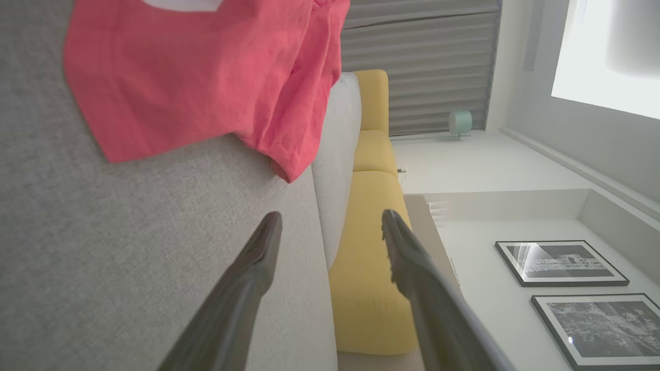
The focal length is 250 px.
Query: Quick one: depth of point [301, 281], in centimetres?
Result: 36 cm.
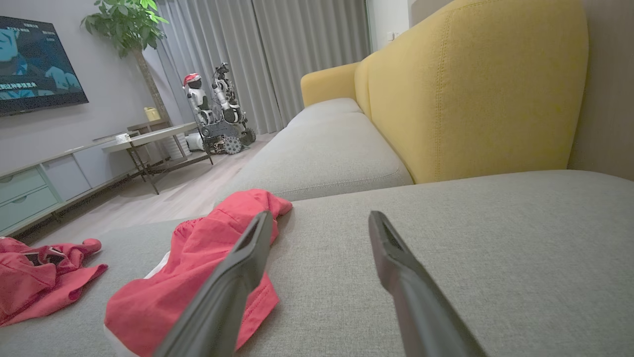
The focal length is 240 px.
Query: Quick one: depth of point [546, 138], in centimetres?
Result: 48 cm.
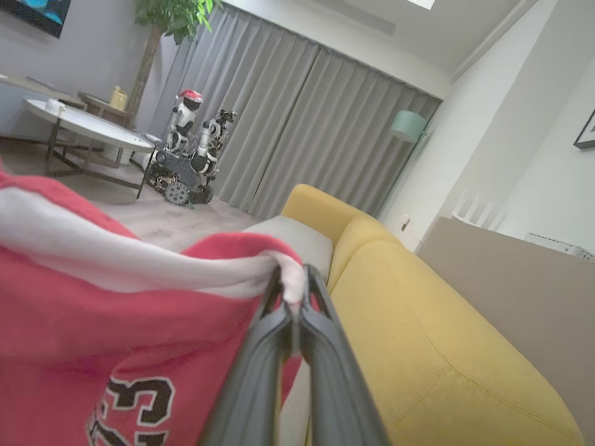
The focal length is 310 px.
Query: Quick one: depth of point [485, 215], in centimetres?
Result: 153 cm.
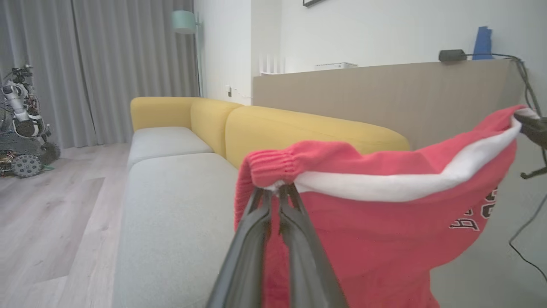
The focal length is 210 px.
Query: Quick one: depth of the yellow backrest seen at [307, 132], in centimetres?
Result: 78 cm.
